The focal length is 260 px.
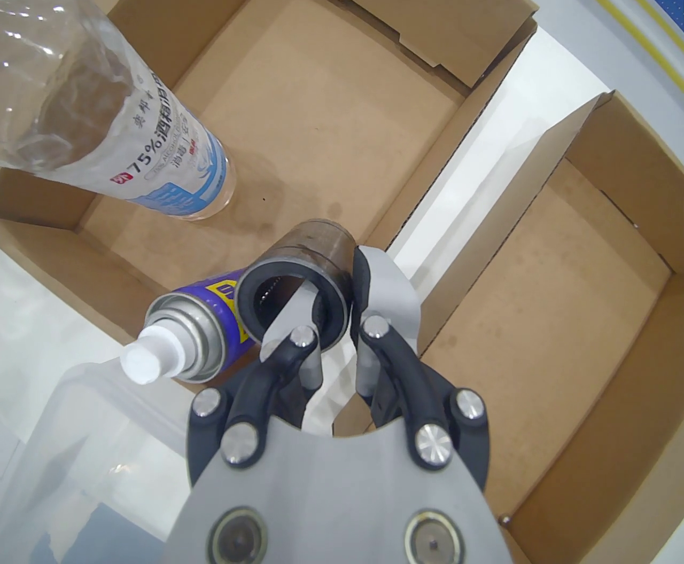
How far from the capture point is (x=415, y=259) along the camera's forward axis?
0.216 m

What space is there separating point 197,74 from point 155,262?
15.7cm

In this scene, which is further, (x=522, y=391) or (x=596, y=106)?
(x=522, y=391)

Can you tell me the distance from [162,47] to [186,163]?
12.3cm

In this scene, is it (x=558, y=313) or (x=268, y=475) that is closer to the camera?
(x=268, y=475)

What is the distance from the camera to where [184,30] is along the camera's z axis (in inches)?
6.92

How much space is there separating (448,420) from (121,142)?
0.147 metres

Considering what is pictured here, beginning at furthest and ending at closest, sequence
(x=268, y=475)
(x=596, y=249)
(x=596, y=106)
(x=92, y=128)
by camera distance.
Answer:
(x=596, y=249) > (x=596, y=106) > (x=92, y=128) > (x=268, y=475)

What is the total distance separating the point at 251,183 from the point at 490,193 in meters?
0.201

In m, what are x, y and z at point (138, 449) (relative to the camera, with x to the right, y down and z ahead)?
(-0.173, 0.152, 0.201)

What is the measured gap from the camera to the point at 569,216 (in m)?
0.222

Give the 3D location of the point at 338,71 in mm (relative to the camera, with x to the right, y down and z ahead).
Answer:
(-3, -165, 205)

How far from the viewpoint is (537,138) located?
0.219 metres

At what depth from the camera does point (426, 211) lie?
0.708ft

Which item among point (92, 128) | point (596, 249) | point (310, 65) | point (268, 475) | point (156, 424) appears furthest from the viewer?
point (596, 249)

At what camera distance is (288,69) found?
203mm

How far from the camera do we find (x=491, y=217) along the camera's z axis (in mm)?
199

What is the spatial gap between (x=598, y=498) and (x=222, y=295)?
32.2 cm

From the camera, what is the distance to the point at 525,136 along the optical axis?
0.220 meters

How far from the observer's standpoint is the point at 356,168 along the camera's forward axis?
0.682 feet

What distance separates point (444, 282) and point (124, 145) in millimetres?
201

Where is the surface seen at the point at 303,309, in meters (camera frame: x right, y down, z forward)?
(-0.014, 0.014, 0.095)

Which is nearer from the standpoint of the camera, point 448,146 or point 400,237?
point 448,146
